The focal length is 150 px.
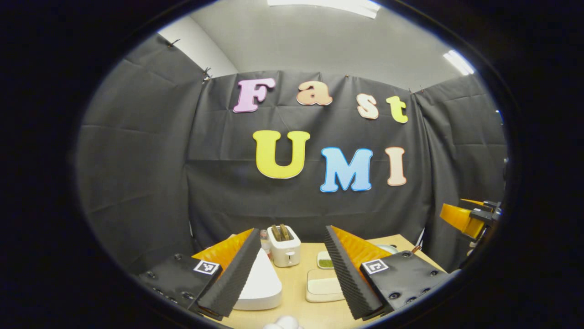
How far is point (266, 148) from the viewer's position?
941 mm

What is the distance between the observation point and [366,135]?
3.038 ft

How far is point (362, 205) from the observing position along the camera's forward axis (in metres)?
0.910

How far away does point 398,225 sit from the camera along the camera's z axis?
2.940ft

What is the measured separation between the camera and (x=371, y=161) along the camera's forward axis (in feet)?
3.026

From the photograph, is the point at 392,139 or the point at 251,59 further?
the point at 251,59

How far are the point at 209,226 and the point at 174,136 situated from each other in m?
0.819

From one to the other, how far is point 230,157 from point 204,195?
0.382 meters

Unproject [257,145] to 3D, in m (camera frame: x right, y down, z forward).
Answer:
(-0.238, -0.154, 0.941)

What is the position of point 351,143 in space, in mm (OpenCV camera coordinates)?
(394, -179, 927)

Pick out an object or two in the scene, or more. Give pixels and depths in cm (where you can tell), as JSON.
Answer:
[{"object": "table", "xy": [299, 274], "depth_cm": 51.8}, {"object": "white rice cooker", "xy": [261, 283]}, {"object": "toaster", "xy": [284, 246], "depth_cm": 57.5}]

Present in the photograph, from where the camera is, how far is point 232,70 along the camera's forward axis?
5.407ft

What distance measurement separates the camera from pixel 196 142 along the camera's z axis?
93.5 centimetres

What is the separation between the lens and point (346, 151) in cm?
92.8

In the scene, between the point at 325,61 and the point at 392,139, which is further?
the point at 325,61

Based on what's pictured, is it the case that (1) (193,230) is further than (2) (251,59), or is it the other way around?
(2) (251,59)

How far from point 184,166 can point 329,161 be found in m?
1.063

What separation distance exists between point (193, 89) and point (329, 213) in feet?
5.184
